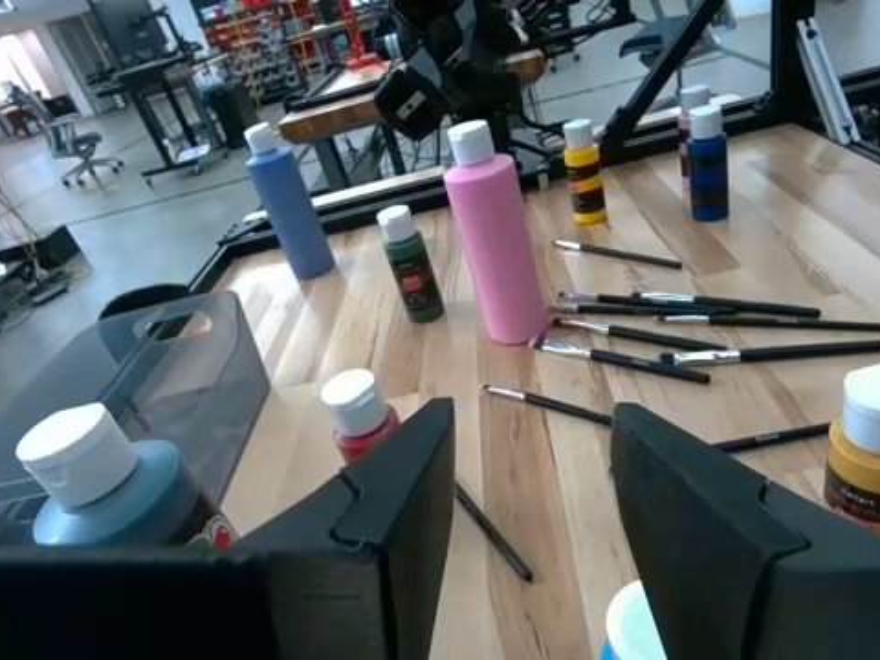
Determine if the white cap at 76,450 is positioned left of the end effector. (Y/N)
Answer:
Y
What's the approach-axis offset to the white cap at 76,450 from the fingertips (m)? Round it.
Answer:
0.06
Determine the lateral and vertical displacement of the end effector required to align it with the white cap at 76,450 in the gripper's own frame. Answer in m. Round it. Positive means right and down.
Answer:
[-0.14, 0.04]
